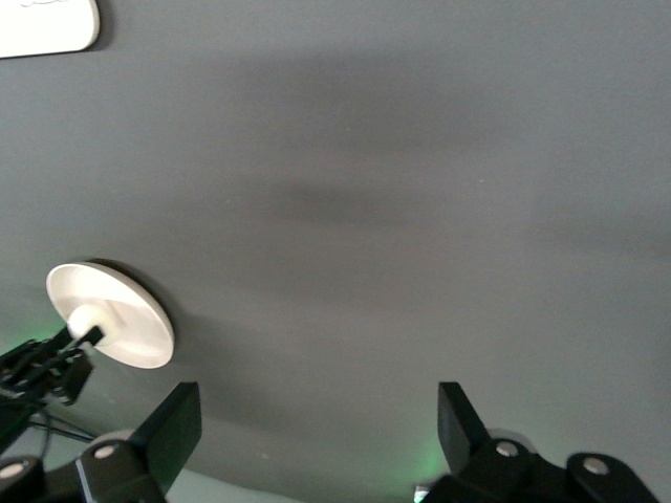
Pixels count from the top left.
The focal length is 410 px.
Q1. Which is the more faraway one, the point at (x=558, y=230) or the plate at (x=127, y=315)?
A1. The plate at (x=127, y=315)

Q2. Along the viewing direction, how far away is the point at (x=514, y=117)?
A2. 28.9cm

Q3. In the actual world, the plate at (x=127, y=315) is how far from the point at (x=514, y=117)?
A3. 55.6cm

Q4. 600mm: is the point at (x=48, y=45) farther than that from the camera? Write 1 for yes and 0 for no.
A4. 0

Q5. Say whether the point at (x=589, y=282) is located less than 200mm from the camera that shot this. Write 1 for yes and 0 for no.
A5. 0

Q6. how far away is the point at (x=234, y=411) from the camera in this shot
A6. 68.0cm

